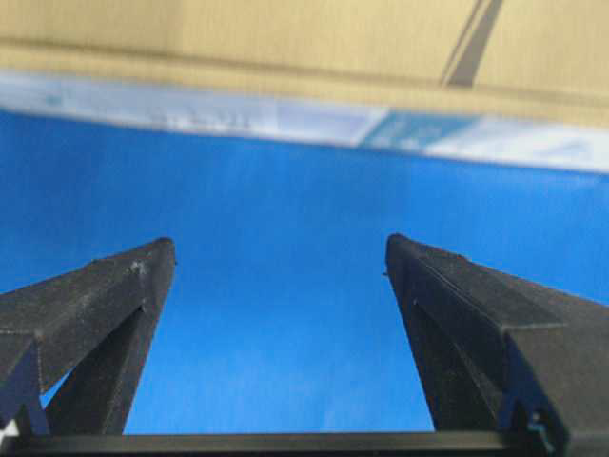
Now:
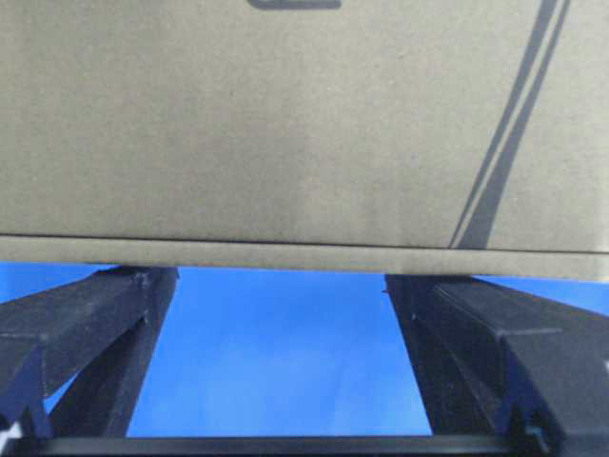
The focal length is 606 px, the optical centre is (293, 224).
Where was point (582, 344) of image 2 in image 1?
on the gripper
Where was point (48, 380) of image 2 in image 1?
on the gripper
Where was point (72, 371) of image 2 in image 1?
on the gripper
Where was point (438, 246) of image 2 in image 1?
moved
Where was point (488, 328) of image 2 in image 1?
on the gripper
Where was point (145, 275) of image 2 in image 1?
on the gripper
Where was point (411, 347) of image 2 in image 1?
on the gripper
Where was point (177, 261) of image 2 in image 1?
moved
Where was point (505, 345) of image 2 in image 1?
on the gripper
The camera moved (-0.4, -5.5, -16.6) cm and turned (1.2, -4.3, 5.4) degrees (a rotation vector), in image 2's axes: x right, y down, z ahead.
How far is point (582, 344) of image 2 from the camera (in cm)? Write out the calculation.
Same point in image 1: it moves with the camera, so can't triangulate
Estimated depth ~ 9.1 cm
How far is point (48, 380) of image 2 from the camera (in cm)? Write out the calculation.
Same point in image 1: it moves with the camera, so can't triangulate
Estimated depth ~ 9.5 cm
